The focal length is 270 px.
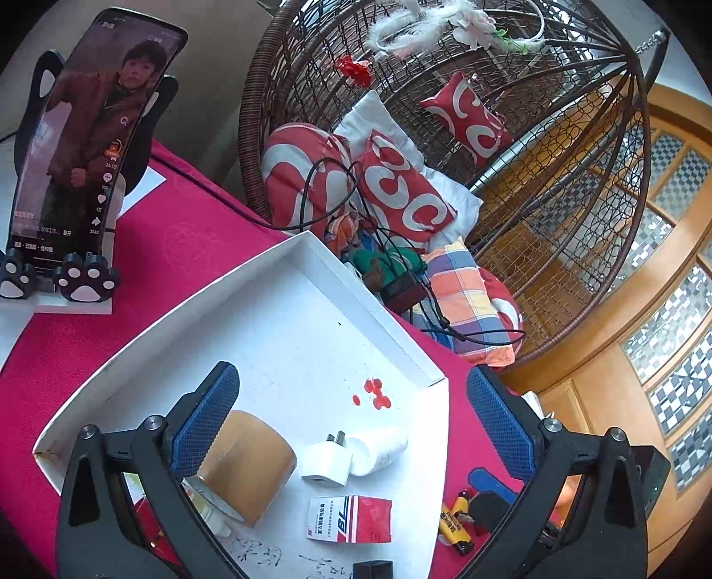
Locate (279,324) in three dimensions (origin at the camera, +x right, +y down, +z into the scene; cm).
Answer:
(-6.4, 2.9, 23.6)

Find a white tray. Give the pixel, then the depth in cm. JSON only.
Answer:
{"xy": [267, 334], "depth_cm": 22.0}

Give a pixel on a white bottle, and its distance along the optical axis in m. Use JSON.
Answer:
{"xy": [378, 448], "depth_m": 0.178}

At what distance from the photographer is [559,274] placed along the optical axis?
672 millimetres

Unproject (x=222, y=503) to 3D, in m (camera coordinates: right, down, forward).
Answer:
(-0.057, 0.093, 0.083)

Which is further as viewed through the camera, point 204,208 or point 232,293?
point 204,208

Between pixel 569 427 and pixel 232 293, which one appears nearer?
pixel 232 293

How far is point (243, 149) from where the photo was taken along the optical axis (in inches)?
10.77

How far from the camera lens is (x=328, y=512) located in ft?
0.43

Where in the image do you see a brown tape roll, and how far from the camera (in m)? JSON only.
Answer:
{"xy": [249, 463], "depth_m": 0.106}

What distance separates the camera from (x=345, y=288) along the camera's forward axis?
0.995ft

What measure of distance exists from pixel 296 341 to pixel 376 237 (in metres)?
0.52

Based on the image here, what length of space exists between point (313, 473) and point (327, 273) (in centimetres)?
20.3

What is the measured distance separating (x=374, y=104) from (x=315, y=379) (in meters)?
0.75

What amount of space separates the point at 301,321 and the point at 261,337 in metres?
0.05

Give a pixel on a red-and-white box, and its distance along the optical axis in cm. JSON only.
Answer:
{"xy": [352, 519], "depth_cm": 11.7}

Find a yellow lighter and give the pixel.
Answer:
[454, 521]

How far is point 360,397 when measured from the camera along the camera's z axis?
25.3cm

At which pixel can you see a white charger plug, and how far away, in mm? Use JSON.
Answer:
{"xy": [327, 461], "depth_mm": 157}

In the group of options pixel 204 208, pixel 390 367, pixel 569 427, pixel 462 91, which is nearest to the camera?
pixel 204 208

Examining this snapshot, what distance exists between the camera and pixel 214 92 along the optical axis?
454mm

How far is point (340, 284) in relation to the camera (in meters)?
0.30

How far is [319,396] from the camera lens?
8.67 inches
